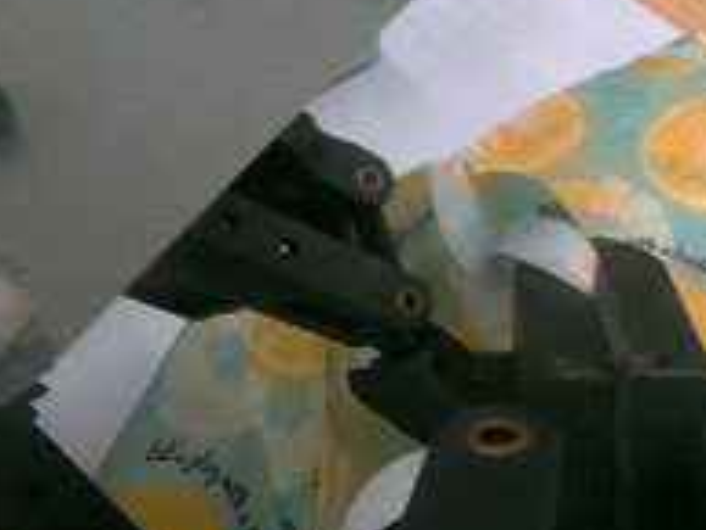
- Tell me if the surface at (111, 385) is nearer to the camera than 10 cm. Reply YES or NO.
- NO
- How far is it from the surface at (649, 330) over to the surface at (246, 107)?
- 6.1 cm
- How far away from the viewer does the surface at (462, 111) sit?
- 31.3 cm
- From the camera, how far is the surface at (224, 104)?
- 8.6 cm
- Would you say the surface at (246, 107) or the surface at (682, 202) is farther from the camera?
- The surface at (682, 202)
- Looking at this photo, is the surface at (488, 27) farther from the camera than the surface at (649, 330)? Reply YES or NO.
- YES
